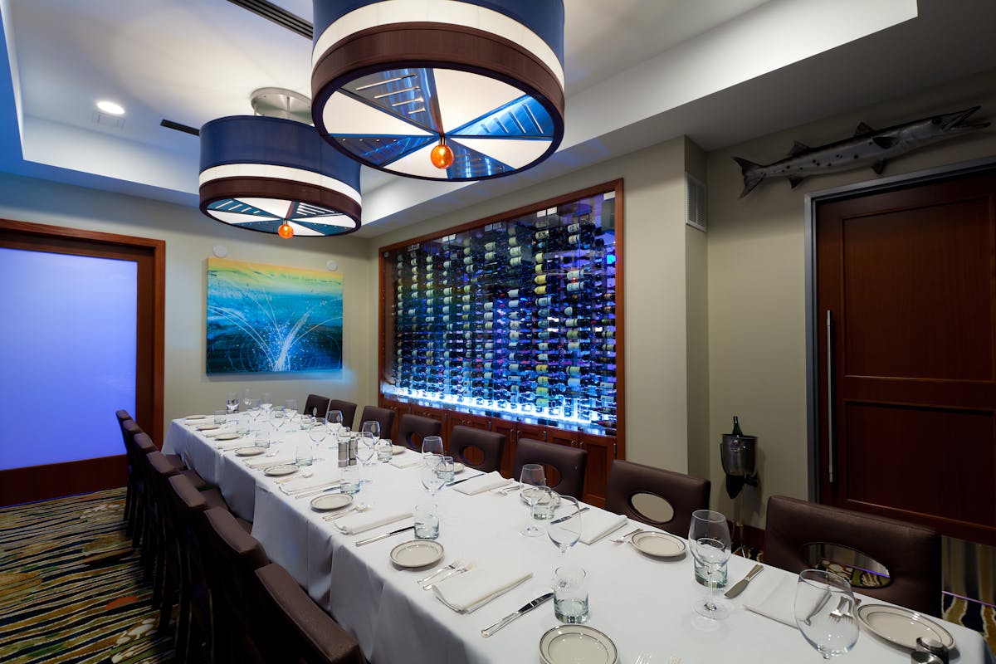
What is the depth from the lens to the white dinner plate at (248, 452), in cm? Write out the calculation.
Edges: (235, 454), (266, 449)
Real size parallel to the image plane ~ 17.9 cm
Apparent size = sqrt((266 - 235)**2 + (454 - 449)**2) = 31 px
Focal length ~ 460 px
Distance = focal length * real size / apparent size = 460 * 17.9 / 31 = 265.6 cm
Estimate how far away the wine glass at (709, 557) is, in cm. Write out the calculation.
Edges: (705, 509), (719, 617)
Real size parallel to the image plane ~ 26.1 cm
Apparent size = sqrt((719 - 705)**2 + (617 - 509)**2) = 109 px
Distance = focal length * real size / apparent size = 460 * 26.1 / 109 = 110.1 cm
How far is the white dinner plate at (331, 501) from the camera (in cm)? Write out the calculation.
Edges: (310, 505), (353, 499)
Real size parallel to the image plane ~ 16.8 cm
Apparent size = sqrt((353 - 310)**2 + (505 - 499)**2) = 43 px
Distance = focal length * real size / apparent size = 460 * 16.8 / 43 = 179.7 cm
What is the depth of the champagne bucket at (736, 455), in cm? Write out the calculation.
Edges: (738, 435), (738, 476)
Real size parallel to the image plane ~ 26.1 cm
Apparent size = 476 - 435 = 41 px
Distance = focal length * real size / apparent size = 460 * 26.1 / 41 = 292.8 cm
